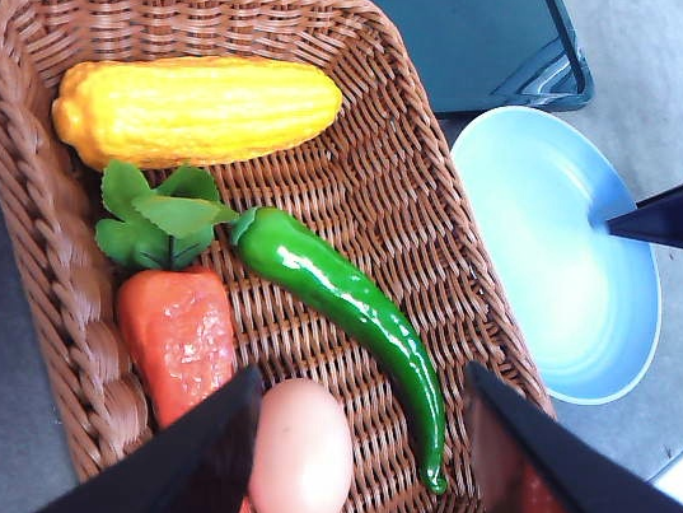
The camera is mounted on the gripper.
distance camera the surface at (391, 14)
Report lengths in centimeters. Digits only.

39.3

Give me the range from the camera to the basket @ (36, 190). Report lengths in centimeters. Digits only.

19.4

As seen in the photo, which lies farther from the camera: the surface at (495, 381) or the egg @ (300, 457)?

egg @ (300, 457)

